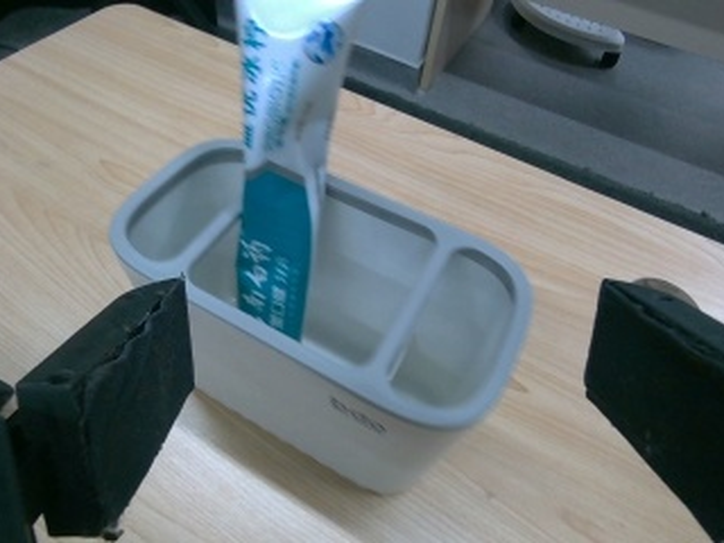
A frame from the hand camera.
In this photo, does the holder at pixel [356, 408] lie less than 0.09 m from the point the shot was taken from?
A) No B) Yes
A
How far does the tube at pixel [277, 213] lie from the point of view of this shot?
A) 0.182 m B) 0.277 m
A
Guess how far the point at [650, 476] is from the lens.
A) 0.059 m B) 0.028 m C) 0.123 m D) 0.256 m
D
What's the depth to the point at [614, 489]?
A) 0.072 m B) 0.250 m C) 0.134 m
B
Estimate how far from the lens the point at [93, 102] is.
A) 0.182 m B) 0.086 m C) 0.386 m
C
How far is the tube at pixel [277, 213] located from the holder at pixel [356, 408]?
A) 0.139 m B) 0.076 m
B
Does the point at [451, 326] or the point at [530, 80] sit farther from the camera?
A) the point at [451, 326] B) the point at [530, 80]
B
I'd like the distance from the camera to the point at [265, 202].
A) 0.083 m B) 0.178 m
B
